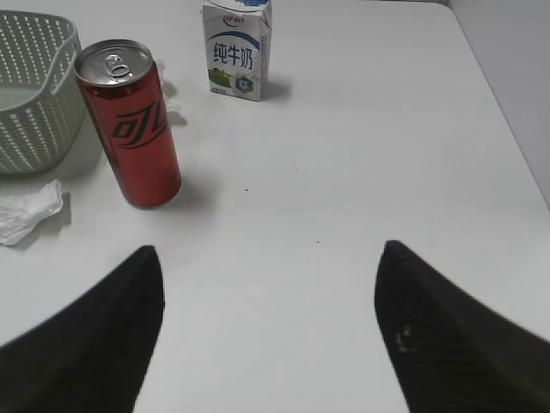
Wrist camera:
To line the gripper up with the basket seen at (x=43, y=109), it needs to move 189 mm to the left.
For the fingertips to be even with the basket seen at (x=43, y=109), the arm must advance 261 mm.
